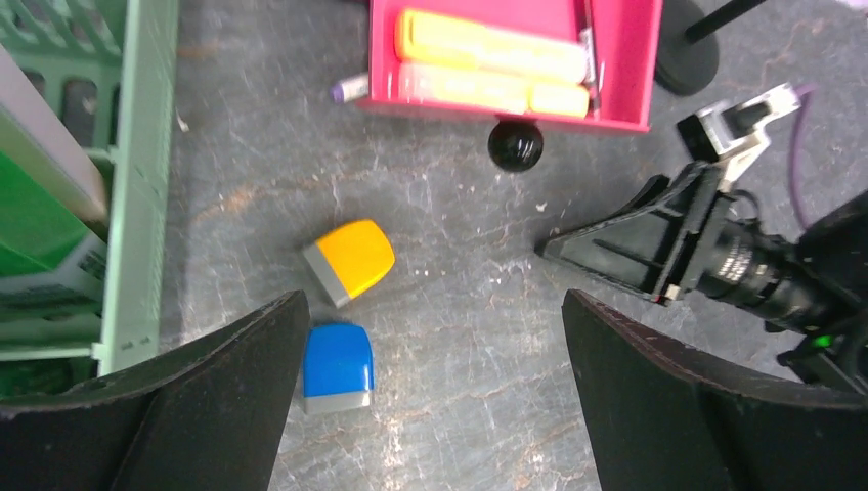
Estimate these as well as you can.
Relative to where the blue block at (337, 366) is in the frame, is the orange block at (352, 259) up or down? up
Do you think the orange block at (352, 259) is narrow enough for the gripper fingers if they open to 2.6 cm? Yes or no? no
